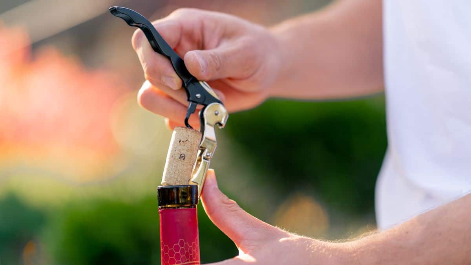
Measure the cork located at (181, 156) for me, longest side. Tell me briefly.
Around 41 millimetres, longest side.

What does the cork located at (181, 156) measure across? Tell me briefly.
Somewhere near 20 millimetres.

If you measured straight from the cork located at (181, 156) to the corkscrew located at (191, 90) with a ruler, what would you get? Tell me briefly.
I'd say 68 millimetres.

